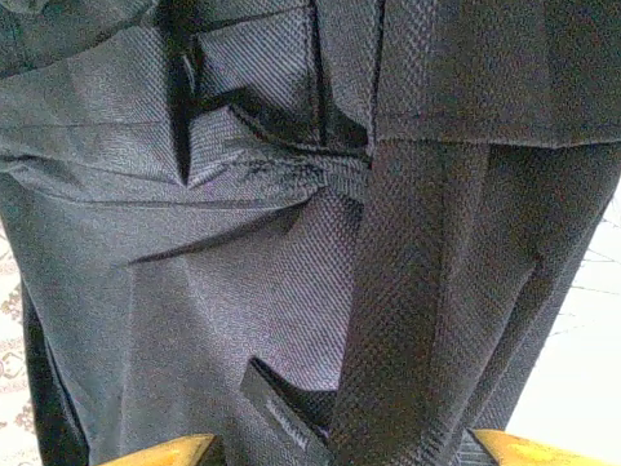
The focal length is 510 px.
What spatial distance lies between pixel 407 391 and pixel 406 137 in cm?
4.2

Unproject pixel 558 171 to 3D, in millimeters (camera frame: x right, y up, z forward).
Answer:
(58, 15, 116)

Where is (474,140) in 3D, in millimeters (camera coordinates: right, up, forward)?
(28, 16, 84)

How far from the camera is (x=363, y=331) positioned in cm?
8.3

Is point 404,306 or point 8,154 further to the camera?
point 8,154

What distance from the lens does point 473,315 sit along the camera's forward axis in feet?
0.312

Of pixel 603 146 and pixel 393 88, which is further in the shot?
pixel 603 146

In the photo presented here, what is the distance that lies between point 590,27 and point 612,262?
6.9 cm

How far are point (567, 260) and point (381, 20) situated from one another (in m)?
0.072

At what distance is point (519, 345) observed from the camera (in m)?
0.118

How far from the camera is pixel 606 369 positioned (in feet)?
0.478

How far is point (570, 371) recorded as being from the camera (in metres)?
0.154

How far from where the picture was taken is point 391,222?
0.083m

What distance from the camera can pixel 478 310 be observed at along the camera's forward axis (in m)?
0.096

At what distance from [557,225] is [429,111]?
0.178ft

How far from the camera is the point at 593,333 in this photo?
14.8cm

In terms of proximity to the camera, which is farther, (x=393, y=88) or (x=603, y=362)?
(x=603, y=362)

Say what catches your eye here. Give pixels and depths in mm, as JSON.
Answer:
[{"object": "woven strap", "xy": [417, 341], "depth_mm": 83}]
